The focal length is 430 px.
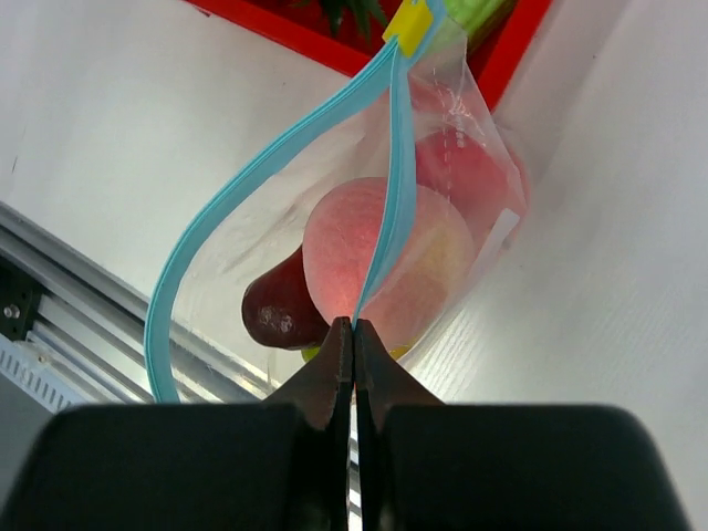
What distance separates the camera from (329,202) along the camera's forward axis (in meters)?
0.18

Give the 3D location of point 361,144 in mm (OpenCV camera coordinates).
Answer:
(2, -90, 310)

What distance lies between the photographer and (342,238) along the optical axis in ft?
0.56

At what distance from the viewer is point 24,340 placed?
17.38 inches

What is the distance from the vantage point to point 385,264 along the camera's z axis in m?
0.15

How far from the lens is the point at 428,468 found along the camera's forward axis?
0.103 ft

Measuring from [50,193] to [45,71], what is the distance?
0.364 feet

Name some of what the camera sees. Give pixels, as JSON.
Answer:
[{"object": "zipper", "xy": [398, 145]}]

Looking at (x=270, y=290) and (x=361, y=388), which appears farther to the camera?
(x=270, y=290)

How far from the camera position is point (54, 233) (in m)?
0.42

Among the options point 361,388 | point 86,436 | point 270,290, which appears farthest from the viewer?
point 270,290

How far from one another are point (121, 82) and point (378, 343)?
377mm

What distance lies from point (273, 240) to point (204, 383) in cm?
14.5

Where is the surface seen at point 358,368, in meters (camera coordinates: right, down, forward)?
(0.000, 0.023, 0.099)

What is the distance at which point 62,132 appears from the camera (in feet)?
1.30

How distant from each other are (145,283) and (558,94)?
0.36 meters

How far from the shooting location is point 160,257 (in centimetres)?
37.8

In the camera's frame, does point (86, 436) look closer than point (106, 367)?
Yes
